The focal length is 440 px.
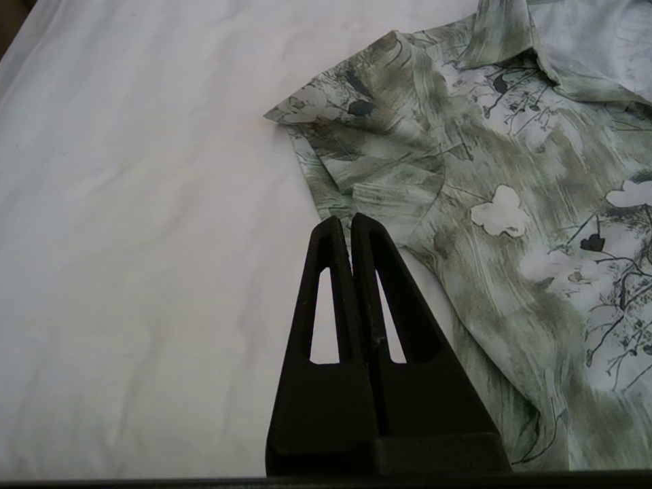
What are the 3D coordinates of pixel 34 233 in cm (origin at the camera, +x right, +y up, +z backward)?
(-21.4, 0.8, -31.3)

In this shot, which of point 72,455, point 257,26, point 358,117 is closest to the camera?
point 72,455

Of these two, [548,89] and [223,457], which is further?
[548,89]

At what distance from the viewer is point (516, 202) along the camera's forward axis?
1.088ft

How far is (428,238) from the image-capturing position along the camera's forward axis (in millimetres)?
305

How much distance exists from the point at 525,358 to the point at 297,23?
0.391 meters

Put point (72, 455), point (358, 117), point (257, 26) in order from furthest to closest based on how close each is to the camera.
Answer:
point (257, 26) > point (358, 117) > point (72, 455)

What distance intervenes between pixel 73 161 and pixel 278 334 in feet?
0.735

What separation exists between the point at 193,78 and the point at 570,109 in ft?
1.124

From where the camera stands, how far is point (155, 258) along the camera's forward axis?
306 millimetres

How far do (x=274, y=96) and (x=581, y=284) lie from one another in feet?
0.953

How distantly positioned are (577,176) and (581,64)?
144mm

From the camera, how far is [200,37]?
44.5cm

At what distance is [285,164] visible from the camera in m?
0.354

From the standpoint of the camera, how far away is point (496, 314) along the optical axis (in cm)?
28.0

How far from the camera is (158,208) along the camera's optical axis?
32.8 centimetres

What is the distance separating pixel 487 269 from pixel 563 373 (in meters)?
0.076

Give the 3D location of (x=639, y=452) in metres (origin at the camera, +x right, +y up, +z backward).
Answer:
(0.180, -0.120, -0.256)

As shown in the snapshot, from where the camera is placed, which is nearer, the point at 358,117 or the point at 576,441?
the point at 576,441

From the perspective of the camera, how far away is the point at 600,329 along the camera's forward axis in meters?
0.285

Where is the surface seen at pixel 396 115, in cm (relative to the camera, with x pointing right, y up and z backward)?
(5.6, 10.4, -35.7)

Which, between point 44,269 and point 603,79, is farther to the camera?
point 603,79

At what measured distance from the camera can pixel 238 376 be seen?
0.877ft
